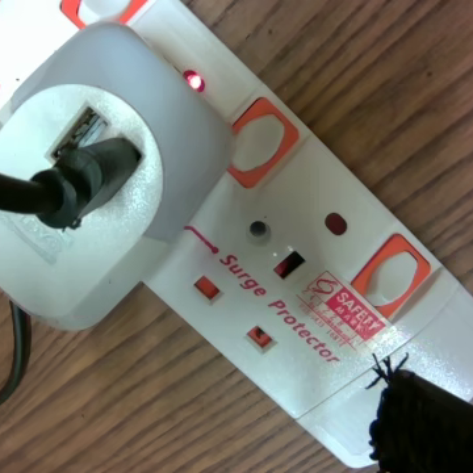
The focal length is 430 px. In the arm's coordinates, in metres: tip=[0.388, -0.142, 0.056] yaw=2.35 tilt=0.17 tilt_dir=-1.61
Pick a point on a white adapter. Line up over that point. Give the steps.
White adapter: at (129, 116)
Going straight down, the gripper lands at: (194, 311)
Gap right in the picture ≈ -0.010 m
Gap up in the picture ≈ 0.058 m
Picture right, in the arm's axes = (cos(yaw), sin(yaw)) = (cos(2.35), sin(2.35)) = (-0.703, 0.711)
Picture up, in the arm's axes = (-sin(yaw), cos(yaw)) = (-0.711, -0.703)
Move = gap right × picture right + gap up × picture up = -0.010 × (-0.703, 0.711) + 0.058 × (-0.711, -0.703) = (-0.034, -0.048) m
New position = tip + move = (0.388, -0.142) + (-0.034, -0.048) = (0.354, -0.190) m
Length of the move = √((-0.034)² + (-0.048)²) = 0.059 m
Lined up before the move (within 0.02 m)? 0.059 ≥ 0.02, so no
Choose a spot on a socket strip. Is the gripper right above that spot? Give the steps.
Socket strip: at (314, 263)
Going straight down, the gripper lands at: (194, 311)
Gap right in the picture ≈ 0.035 m
Gap up in the picture ≈ 0.018 m
Picture right, in the arm's axes = (cos(yaw), sin(yaw)) = (cos(2.35), sin(2.35)) = (-0.703, 0.711)
Picture up, in the arm's axes = (-sin(yaw), cos(yaw)) = (-0.711, -0.703)
Move = gap right × picture right + gap up × picture up = 0.035 × (-0.703, 0.711) + 0.018 × (-0.711, -0.703) = (-0.037, 0.012) m
New position = tip + move = (0.388, -0.142) + (-0.037, 0.012) = (0.351, -0.130) m
Length of the move = √((-0.037)² + 0.012²) = 0.039 m
Lined up (within 0.02 m)? 0.039 ≥ 0.02, so no
